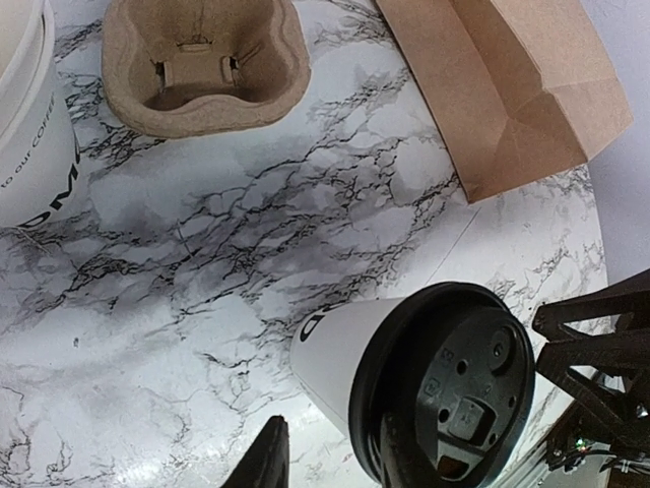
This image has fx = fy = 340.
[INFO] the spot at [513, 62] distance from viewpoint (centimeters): 19.7
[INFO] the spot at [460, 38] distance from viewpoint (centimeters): 23.6
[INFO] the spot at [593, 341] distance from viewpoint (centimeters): 11.7
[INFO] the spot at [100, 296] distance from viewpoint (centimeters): 15.7
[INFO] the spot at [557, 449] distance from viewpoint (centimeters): 34.0
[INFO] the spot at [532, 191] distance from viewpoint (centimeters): 34.1
